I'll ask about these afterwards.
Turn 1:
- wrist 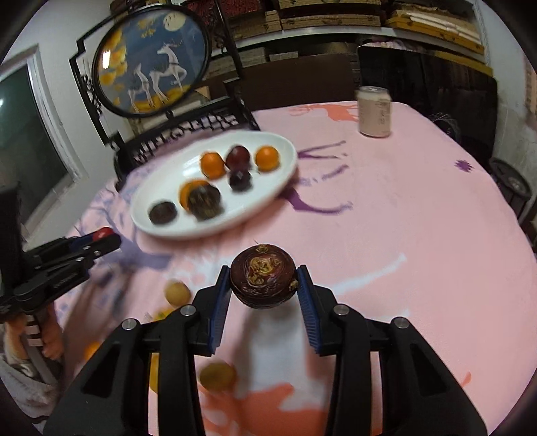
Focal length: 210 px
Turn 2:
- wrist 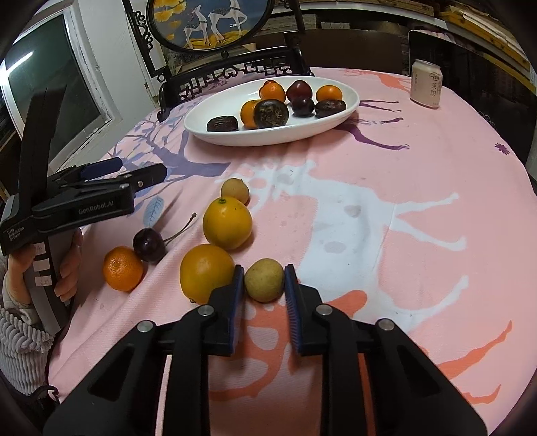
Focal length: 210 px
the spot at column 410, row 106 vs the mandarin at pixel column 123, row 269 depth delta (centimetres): 12.3
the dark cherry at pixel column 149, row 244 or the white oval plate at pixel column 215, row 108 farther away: white oval plate
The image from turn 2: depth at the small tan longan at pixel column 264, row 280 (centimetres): 10.8
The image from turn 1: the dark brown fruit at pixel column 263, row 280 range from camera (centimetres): 10.9
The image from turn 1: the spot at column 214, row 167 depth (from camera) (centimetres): 29.1
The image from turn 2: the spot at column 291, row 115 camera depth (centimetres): 25.9
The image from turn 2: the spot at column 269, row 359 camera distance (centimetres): 9.6
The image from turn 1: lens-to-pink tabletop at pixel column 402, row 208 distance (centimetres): 19.0
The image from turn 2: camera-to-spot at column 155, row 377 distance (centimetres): 4.7
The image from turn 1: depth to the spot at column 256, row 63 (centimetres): 91.6
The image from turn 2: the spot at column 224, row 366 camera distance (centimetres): 9.6
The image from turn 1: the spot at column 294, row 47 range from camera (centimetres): 84.0
